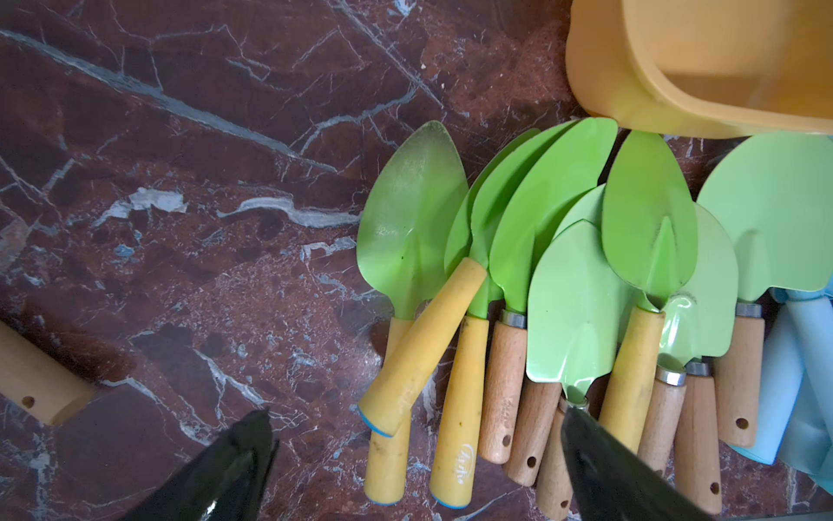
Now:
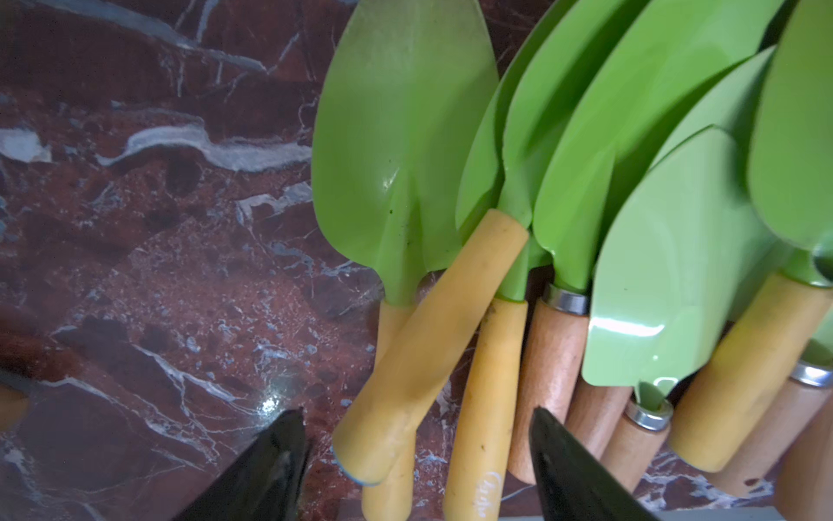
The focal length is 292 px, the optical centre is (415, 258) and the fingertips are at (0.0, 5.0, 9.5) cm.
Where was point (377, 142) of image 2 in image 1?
[399, 215]
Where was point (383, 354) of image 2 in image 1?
[393, 350]
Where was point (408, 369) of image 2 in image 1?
[413, 351]
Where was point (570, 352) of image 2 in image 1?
[517, 353]
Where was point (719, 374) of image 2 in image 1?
[617, 380]
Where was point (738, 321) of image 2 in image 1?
[623, 341]
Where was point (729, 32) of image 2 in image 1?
[583, 174]
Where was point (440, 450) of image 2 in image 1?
[425, 457]
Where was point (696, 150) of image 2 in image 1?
[576, 231]
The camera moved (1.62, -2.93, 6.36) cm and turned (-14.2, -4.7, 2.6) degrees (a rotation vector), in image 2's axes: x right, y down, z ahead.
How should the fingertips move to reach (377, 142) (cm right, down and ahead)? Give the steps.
Match in image 1: (399, 215)
Lens distortion: small
With the camera's turn undone = (399, 215) rotated by (14.2, 4.7, -2.6) degrees = (419, 137)
Disparity in x = 419 − 377 = 42 px
Pixels from centre = 419 − 415 = 4 px
Depth = (focal length × move right − pixels from centre × move ahead) ÷ disparity = (292 × 1.62 − 4 × 6.36) ÷ 42 = (473.04 − 25.44) ÷ 42 = 447.6 ÷ 42 = 10.7 cm
Right of the camera ≈ -1.4 cm
Down from the camera ≈ -4.0 cm
From the fingertips = (right, down, depth) − fingertips = (-1.4, -4.0, 10.7) − (0.0, 5.0, 9.5) = (-1.4, -9.0, 1.2) cm
Between the fingers? no
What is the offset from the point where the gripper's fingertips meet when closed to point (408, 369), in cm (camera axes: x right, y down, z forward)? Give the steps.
Match in image 1: (413, 351)
Lens distortion: small
With the camera's turn undone = (413, 351) rotated by (14.2, 4.7, -2.6) degrees = (439, 275)
Disparity in y = 275 − 369 = -94 px
Pixels from centre = 275 − 258 = 17 px
Depth = (focal length × move down − pixels from centre × move ahead) ÷ disparity = (292 × (-2.93) − 17 × 6.36) ÷ (-94) = (-855.56 − 108.12) ÷ (-94) = -963.68 ÷ (-94) = 10.3 cm
Right of the camera ≈ -0.2 cm
Down from the camera ≈ 3.6 cm
From the fingertips = (right, down, depth) − fingertips = (-0.2, 3.6, 10.3) − (0.0, 5.0, 9.5) = (-0.2, -1.4, 0.8) cm
Between the fingers? maybe
